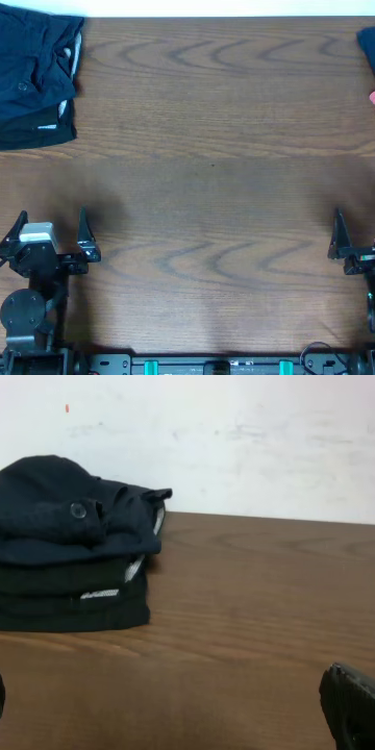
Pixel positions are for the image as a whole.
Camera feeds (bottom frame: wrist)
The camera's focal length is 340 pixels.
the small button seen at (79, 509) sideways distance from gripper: 9.1 centimeters to the left
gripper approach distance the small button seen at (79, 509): 28.3 centimeters
